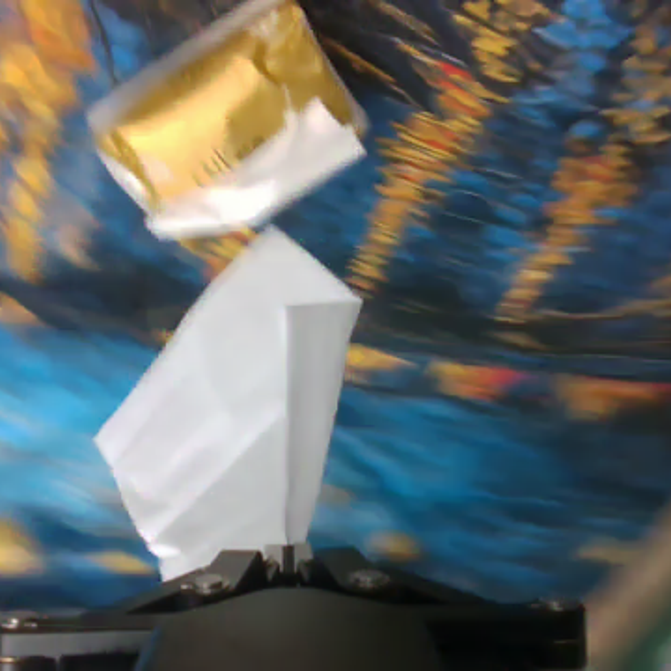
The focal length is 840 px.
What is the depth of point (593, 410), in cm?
79.6
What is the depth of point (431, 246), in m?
0.624
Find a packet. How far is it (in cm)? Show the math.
Position in the image: (232, 127)
Edges: (131, 194), (328, 62)
Size in pixels = √((328 − 131)² + (194 − 62)²) = 237 px
True size ≈ 13.4 cm
Depth = focal length × true size ÷ size in pixels = 840 × 13.4 ÷ 237 = 47.5 cm
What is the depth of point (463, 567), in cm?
91.3
